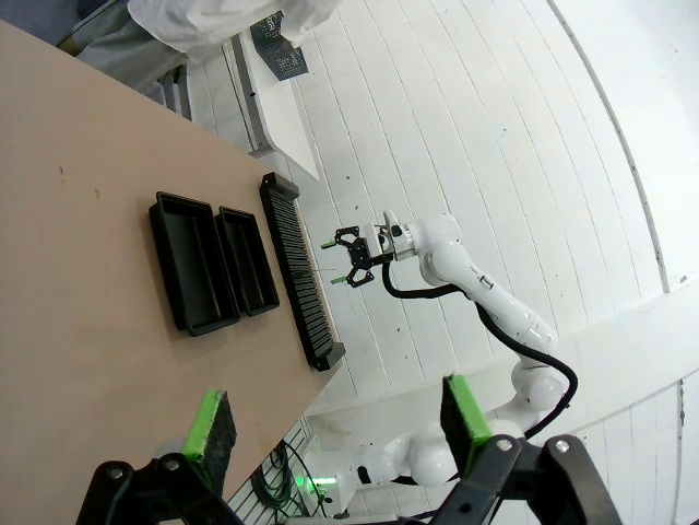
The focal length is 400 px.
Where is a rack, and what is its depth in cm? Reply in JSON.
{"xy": [297, 272], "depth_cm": 95.0}
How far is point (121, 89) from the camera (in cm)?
46.2
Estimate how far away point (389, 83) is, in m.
2.118
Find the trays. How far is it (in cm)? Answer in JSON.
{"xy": [194, 264], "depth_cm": 55.3}
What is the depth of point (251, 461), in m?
0.525
